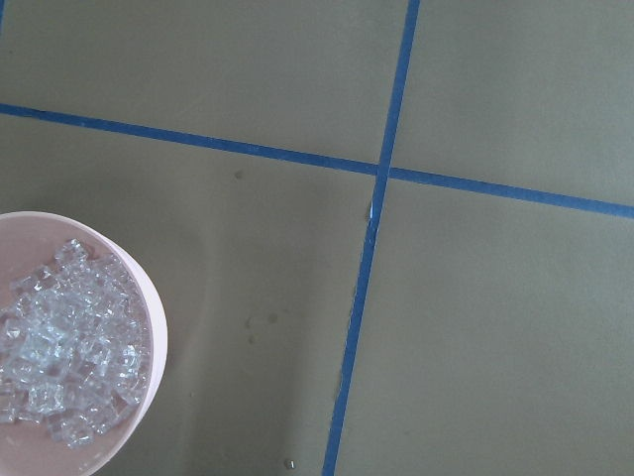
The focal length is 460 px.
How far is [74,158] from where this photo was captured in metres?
0.44

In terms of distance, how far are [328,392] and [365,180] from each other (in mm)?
191

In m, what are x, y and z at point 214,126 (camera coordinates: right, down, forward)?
(-0.098, -0.103, 0.431)

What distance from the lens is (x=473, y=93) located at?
0.41 meters

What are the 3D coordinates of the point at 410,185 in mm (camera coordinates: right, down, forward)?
(83, -45, 412)

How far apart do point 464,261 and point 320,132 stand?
6.85 inches

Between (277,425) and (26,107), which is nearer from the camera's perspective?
(277,425)

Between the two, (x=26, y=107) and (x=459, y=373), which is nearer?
(x=459, y=373)

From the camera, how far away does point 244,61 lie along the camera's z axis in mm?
434

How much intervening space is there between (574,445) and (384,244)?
0.23 metres

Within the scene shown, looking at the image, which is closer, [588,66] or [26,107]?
[588,66]

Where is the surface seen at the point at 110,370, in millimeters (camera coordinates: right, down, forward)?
(-168, 108, 370)

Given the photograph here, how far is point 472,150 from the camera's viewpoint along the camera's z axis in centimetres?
41.1

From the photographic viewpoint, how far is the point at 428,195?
411mm

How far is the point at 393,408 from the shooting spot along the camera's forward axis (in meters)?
0.40

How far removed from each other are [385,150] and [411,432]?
249mm

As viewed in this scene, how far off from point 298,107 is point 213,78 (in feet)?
0.28

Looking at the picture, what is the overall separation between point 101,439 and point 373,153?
0.33 m

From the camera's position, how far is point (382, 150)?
1.368 ft

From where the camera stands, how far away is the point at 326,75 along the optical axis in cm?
42.6

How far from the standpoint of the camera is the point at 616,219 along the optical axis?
39.7 centimetres
